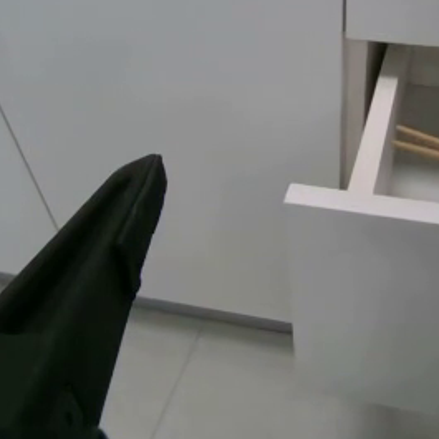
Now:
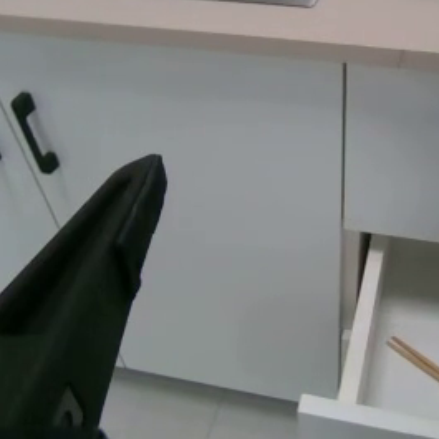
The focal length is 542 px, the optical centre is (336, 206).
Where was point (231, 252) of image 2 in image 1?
[200, 91]
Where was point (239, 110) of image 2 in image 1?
out of view
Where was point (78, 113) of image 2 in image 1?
out of view
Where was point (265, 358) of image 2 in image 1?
[250, 258]
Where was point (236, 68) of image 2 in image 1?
out of view
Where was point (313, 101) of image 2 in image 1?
out of view
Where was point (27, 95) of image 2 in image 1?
out of view
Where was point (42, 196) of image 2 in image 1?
out of view
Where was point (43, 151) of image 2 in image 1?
out of view
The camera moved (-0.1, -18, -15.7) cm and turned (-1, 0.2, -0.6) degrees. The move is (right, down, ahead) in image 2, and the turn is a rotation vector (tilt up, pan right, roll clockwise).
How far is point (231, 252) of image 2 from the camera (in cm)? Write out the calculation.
In image 1: (200, 91)
Lens distortion: small
With the camera's turn undone = (200, 91) rotated by (1, -0.2, 0.6) degrees = (199, 80)
Parallax in y = 80 - 252 = -172 px
Pixels from centre = 80 - 206 = -126 px
Depth = (focal length * move down - pixels from centre * move ahead) / parallax = (542 * (-18) - (-126) * (-15.7)) / (-172) = (-9756 - 1978.2) / (-172) = -11734.2 / (-172) = 68.2 cm
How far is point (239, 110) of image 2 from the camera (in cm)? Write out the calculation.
In image 1: out of view, so can't triangulate
Depth: about 53.3 cm
